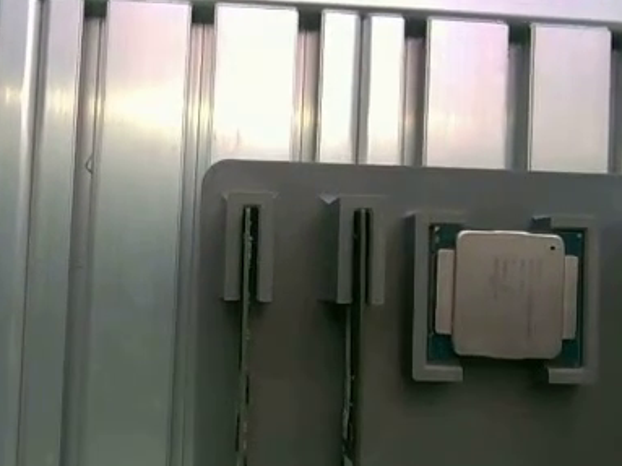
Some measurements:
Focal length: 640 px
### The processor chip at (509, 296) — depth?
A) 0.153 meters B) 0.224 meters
B) 0.224 meters

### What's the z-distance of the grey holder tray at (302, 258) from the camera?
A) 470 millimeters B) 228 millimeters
B) 228 millimeters

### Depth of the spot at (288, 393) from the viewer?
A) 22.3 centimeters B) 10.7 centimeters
A) 22.3 centimeters

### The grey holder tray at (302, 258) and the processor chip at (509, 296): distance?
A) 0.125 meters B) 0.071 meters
B) 0.071 meters

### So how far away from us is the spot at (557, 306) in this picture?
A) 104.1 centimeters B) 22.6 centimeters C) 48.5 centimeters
B) 22.6 centimeters

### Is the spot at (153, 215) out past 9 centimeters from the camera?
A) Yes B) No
A) Yes

